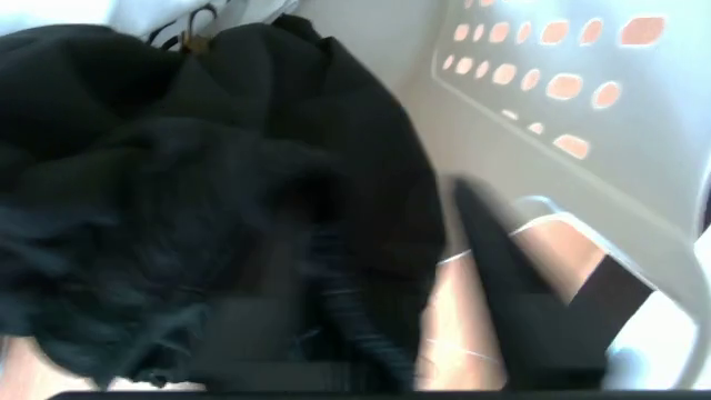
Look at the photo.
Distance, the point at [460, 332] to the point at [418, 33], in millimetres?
466
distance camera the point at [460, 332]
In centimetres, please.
60.5
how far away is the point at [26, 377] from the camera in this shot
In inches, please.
21.0
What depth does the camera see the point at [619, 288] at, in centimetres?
57.2
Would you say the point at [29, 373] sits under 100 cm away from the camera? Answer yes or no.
yes
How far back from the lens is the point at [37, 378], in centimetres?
53.7
